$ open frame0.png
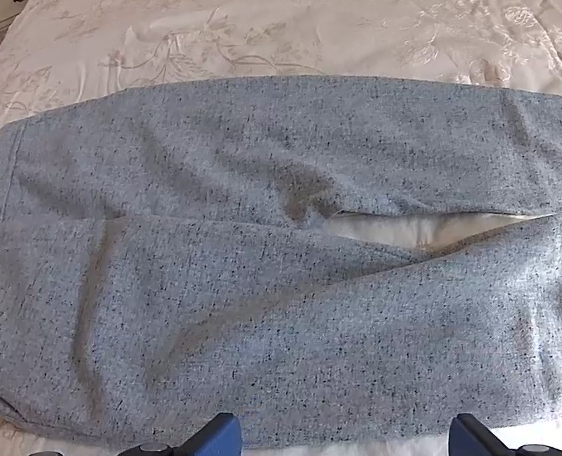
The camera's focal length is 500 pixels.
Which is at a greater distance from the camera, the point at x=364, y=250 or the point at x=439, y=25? The point at x=439, y=25
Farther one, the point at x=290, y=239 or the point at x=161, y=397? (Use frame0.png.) The point at x=290, y=239
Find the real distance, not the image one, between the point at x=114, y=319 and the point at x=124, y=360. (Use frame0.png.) 3.7 centimetres
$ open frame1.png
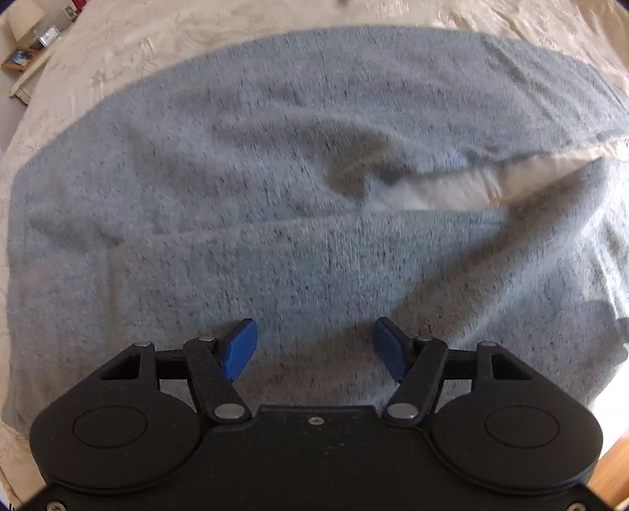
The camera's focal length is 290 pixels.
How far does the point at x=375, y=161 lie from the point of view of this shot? 17.9 centimetres
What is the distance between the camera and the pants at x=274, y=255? 17.0 centimetres
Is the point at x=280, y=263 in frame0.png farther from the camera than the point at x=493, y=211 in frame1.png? Yes
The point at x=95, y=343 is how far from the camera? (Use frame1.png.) 16.8 centimetres
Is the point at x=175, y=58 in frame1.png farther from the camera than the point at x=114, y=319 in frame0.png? No
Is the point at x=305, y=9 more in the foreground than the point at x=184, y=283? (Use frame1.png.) No
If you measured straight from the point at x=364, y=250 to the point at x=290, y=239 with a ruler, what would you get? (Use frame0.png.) 5.9 centimetres
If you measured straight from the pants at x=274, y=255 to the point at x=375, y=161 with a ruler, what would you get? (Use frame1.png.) 8.7 centimetres
